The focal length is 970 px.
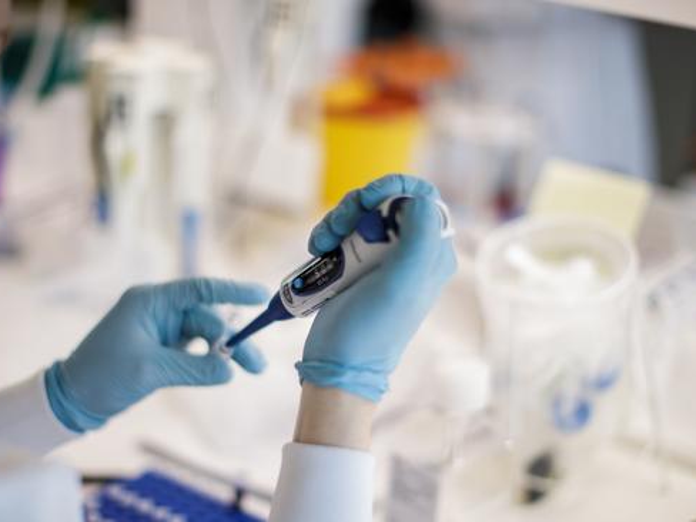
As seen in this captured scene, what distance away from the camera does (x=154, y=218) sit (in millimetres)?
1766

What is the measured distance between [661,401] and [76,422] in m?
0.84

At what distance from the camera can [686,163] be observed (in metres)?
2.96

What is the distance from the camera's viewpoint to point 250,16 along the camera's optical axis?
2054 mm

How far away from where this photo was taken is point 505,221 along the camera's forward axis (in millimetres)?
1966

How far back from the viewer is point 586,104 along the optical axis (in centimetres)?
275

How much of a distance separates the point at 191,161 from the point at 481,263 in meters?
0.66

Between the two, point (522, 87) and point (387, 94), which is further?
point (522, 87)

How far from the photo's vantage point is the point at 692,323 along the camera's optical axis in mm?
1534

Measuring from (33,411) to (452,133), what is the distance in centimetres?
127

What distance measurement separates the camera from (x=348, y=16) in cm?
298

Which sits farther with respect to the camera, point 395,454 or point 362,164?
point 362,164

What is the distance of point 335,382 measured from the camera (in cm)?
93

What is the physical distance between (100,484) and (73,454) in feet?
0.35

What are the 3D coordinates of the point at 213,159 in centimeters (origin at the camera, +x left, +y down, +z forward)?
(29, -22, 210)

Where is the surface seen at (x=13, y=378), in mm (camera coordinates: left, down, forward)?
(497, 175, 1440)

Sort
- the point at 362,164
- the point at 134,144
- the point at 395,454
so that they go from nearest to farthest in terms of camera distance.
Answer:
the point at 395,454, the point at 134,144, the point at 362,164

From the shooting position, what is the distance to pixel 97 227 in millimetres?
1816

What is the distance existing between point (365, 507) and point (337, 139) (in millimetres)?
1140

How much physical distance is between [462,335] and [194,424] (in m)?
0.43

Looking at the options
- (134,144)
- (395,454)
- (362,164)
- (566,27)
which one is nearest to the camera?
(395,454)

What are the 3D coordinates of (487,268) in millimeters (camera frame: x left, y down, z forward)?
(-188, 11, 1319)

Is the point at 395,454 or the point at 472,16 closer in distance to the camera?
the point at 395,454
